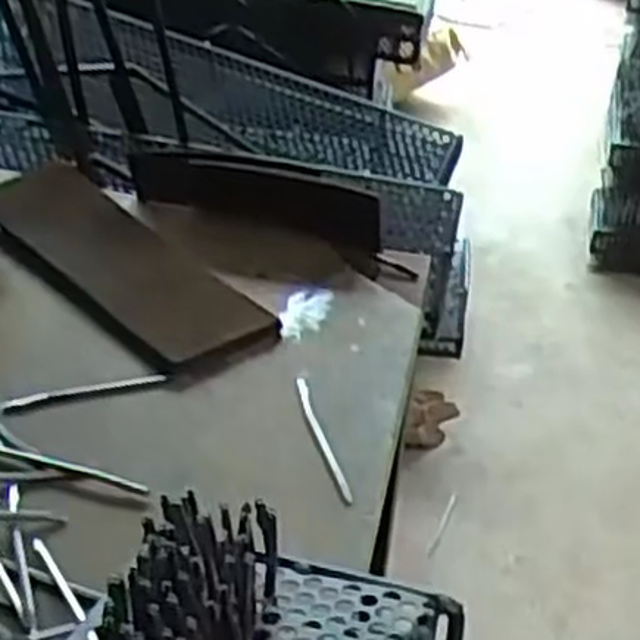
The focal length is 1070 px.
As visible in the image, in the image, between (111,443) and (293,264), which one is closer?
(111,443)

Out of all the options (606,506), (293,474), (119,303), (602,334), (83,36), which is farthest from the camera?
(602,334)

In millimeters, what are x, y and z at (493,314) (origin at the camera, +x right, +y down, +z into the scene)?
(257, -9, 1573)

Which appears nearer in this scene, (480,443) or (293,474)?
(293,474)

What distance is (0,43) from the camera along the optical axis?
1167mm

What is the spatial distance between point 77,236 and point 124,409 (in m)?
0.186

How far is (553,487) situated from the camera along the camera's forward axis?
4.226 feet

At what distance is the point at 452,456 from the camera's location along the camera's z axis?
1328 millimetres

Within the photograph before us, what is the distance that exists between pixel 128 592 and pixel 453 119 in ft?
6.021

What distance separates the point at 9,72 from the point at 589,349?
0.846 meters

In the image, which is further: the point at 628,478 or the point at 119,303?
the point at 628,478

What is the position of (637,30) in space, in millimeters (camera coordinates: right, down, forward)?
(536, -489, 1793)

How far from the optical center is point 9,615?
0.536 metres

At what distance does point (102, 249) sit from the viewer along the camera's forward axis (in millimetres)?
776

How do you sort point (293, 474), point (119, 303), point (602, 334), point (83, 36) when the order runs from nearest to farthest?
point (293, 474) → point (119, 303) → point (83, 36) → point (602, 334)

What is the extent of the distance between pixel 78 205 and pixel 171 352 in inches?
7.54

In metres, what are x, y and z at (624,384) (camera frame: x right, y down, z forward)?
(0.417, 0.089, 1.445)

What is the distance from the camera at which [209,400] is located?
0.650 m

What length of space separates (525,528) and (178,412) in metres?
0.702

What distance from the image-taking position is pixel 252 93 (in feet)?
3.934

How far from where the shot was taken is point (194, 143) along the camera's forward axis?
1.066 m

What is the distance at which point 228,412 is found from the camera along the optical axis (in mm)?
643

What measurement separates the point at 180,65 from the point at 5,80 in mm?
185
